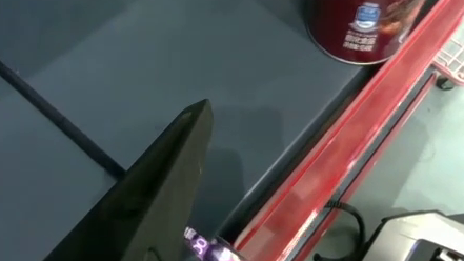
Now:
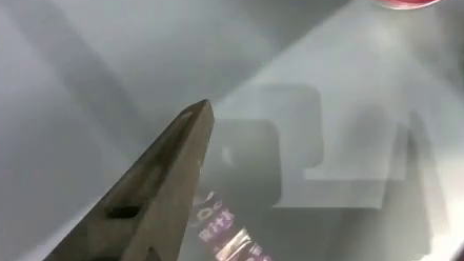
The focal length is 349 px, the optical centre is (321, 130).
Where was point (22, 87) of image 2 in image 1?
out of view
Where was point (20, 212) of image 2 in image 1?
out of view
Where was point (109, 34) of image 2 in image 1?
out of view
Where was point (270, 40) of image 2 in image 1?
out of view
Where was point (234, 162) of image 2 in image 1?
[104, 82]
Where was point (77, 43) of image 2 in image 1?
out of view
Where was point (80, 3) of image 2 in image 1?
out of view
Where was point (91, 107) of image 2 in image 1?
out of view
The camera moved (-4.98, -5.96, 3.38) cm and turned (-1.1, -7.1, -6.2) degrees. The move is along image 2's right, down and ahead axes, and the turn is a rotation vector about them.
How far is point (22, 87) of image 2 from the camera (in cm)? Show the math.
Match in image 1: out of view, so can't triangulate
Depth ≈ 19.0 cm
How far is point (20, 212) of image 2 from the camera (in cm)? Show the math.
Match in image 1: out of view, so can't triangulate
Depth ≈ 16.5 cm
